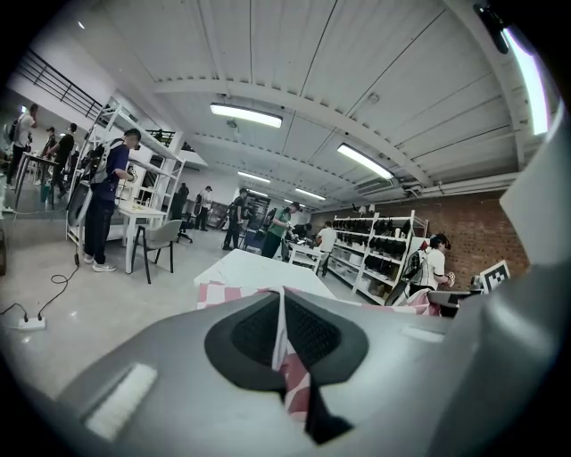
Operator: Depth-wise, the point at (173, 270) or the point at (373, 294): which comes first?
A) the point at (373, 294)
B) the point at (173, 270)
Robot: B) the point at (173, 270)
Operator: Which object has the greater depth, the point at (367, 149) or the point at (346, 259)?
A) the point at (367, 149)
B) the point at (346, 259)
Robot: B) the point at (346, 259)
Operator: Estimate the true distance between the point at (367, 149) and the point at (404, 248).
A) 337 cm
B) 200 cm
Robot: B) 200 cm
Operator: Please tell me whether the point at (404, 248) or the point at (325, 151) is farther from the camera.
A) the point at (404, 248)
B) the point at (325, 151)
Robot: B) the point at (325, 151)
Operator: Kindly provide the distance between the point at (325, 151) and the point at (173, 270).
A) 365 cm
B) 759 cm
C) 176 cm
Robot: A) 365 cm
